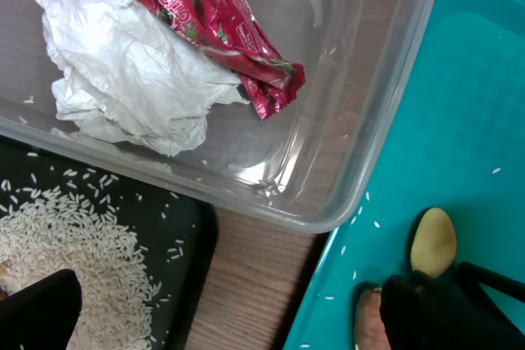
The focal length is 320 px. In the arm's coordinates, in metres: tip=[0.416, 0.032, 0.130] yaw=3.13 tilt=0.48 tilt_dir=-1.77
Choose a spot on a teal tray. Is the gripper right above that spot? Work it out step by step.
Teal tray: pixel (459, 164)
Spot straight below the gripper: (212, 226)
Gap right in the picture ≈ 0.188 m
Gap up in the picture ≈ 0.046 m
Picture right, in the arm's axes = (cos(yaw), sin(yaw)) = (cos(3.13), sin(3.13)) = (-1.000, 0.012)
Picture up, in the arm's axes = (-sin(yaw), cos(yaw)) = (-0.012, -1.000)
Move = gap right × picture right + gap up × picture up = 0.188 × (-1.000, 0.012) + 0.046 × (-0.012, -1.000) = (-0.189, -0.044) m
Target = tip + move = (0.416, 0.032) + (-0.189, -0.044) = (0.227, -0.012) m
Length of the move = √((-0.189)² + (-0.044)²) = 0.194 m
Lined up (within 0.02 m)? 0.194 ≥ 0.02, so no
